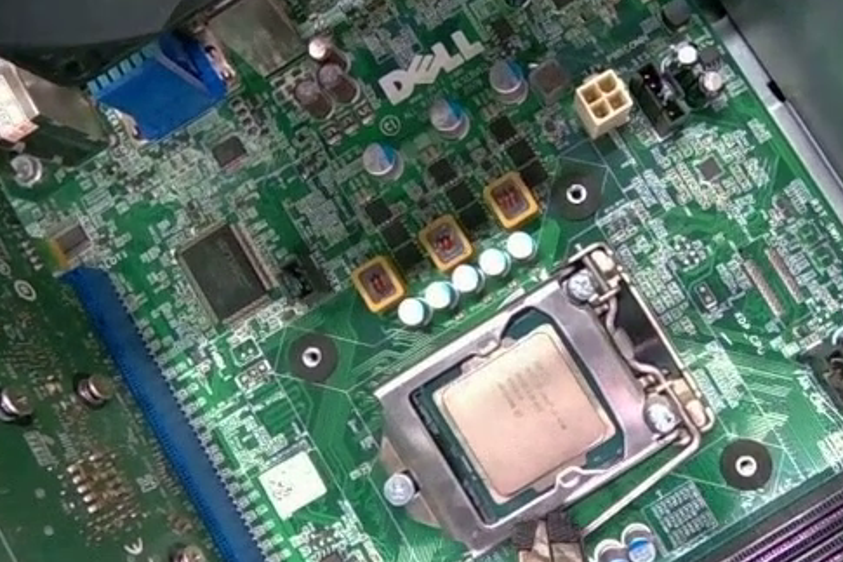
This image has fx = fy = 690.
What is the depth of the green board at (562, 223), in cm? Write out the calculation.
Real size ≈ 15.6 cm
Opposite edges: (214, 453), (755, 96)
Size in pixels = sqrt((755 - 214)^2 + (453 - 96)^2) = 648 px
Distance = focal length * real size / size in pixels = 690 * 15.6 / 648 = 16.6 cm
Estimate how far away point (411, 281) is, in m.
0.164
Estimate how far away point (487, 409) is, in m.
0.158
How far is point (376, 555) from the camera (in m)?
0.162
